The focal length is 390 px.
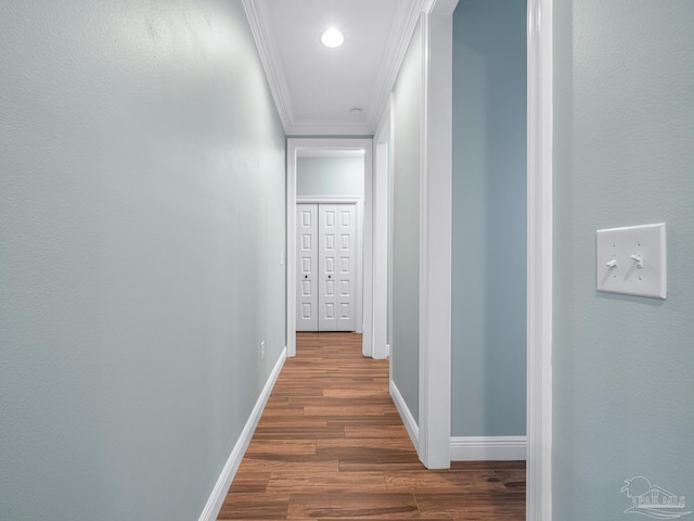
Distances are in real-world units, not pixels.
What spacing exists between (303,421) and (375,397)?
2.27 ft

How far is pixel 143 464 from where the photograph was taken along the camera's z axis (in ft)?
3.21

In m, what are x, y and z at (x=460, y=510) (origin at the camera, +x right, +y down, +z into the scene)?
(0.49, 1.07, 1.67)

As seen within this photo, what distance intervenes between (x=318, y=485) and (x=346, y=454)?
0.32 m

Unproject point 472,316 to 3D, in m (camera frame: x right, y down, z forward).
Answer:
(0.66, 0.30, 2.06)

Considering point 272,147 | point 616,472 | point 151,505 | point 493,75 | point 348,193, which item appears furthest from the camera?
point 348,193

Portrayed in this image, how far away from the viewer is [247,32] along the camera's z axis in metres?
2.20

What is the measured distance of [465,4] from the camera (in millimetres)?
2033

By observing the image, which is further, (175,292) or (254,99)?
(254,99)

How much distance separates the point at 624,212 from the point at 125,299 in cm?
99

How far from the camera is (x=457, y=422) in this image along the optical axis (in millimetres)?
2082

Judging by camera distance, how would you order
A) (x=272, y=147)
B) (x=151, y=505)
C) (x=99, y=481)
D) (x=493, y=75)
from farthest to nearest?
1. (x=272, y=147)
2. (x=493, y=75)
3. (x=151, y=505)
4. (x=99, y=481)

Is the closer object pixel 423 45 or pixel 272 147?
pixel 423 45

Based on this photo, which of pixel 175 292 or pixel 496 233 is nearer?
pixel 175 292

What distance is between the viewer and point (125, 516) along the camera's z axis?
884mm

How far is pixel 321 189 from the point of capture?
5980mm

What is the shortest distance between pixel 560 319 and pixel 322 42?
255 centimetres

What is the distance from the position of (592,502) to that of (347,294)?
540cm

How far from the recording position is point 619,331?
647mm

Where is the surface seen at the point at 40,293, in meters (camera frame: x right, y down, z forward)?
(-0.49, 0.05, 0.63)

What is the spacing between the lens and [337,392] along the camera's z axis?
10.3 ft

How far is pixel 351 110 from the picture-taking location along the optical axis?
12.7ft

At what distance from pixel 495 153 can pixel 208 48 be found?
1.44 metres
